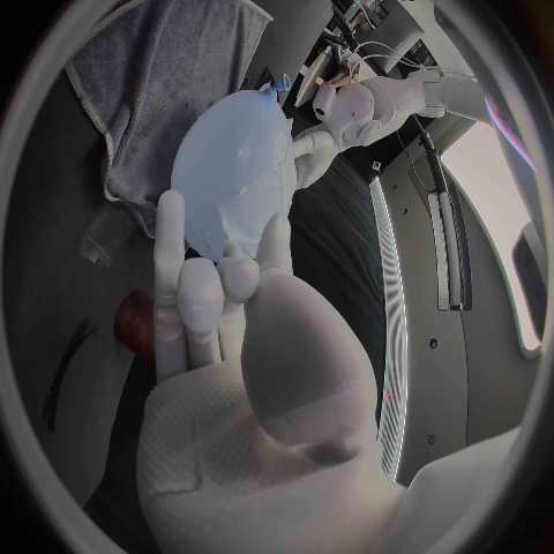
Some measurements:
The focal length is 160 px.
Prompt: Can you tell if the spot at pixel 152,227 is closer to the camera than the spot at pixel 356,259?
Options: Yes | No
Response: Yes

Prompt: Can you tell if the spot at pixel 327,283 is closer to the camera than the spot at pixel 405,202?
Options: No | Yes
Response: Yes

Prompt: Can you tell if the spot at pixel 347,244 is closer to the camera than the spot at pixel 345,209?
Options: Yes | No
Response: Yes

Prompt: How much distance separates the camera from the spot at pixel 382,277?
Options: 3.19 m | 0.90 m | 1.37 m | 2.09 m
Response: 1.37 m

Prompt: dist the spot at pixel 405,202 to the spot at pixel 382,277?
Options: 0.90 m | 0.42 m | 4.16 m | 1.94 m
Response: 0.90 m

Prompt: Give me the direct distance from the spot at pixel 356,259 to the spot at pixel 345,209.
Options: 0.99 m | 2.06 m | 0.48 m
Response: 0.48 m

